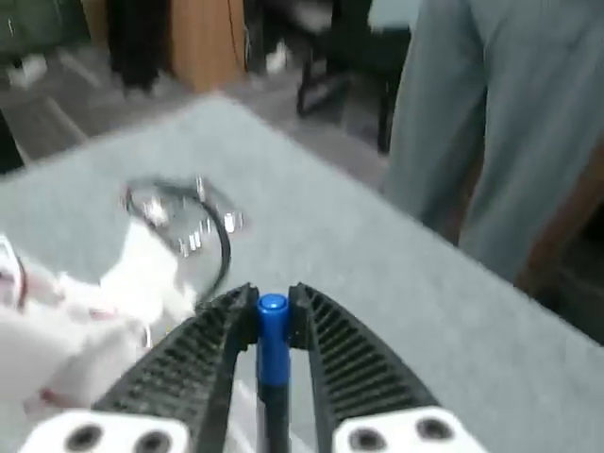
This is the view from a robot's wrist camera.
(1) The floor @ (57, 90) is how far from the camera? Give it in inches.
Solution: About 80.4 in.
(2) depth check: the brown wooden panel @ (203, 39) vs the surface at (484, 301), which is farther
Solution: The brown wooden panel @ (203, 39).
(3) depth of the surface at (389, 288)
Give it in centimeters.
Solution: Close to 48.8 cm.
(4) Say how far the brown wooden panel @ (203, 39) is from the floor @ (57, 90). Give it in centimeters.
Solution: Just about 74.7 cm.
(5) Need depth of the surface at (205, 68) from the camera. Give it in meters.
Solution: About 2.050 m from the camera.
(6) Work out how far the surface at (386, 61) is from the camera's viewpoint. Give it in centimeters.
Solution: Roughly 153.2 cm.
